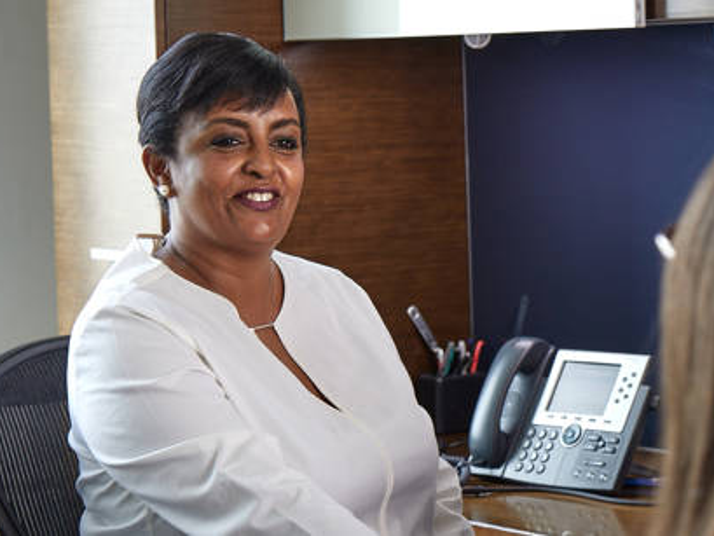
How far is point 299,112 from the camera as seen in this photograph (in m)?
1.91

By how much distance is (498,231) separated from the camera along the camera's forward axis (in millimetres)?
2723

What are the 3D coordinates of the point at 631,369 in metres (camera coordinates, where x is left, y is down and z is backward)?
(-0.44, 0.16, -2.19)

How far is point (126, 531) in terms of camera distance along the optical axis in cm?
166

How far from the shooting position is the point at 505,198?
8.89 feet

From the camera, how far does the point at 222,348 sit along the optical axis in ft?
5.62

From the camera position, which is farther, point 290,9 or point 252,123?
point 290,9

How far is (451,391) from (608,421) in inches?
18.5

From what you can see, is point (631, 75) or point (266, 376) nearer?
point (266, 376)

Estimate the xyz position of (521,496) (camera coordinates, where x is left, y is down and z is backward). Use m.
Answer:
(-0.26, 0.36, -2.12)

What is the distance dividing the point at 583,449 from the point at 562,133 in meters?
0.73

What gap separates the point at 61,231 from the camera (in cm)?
273

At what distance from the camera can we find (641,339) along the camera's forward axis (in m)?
2.54

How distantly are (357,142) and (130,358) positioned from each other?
1.07 m

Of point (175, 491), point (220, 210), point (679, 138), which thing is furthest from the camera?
point (679, 138)

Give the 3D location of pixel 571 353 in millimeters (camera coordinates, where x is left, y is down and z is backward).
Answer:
(-360, 143, -2285)

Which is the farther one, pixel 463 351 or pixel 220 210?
pixel 463 351

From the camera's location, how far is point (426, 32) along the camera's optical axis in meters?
2.25

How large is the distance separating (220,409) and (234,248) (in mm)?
307

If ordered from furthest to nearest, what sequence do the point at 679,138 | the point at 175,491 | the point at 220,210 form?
the point at 679,138 → the point at 220,210 → the point at 175,491

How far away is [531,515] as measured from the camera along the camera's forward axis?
2004 millimetres

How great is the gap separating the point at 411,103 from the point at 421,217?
0.22m

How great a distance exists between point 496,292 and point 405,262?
0.66 feet
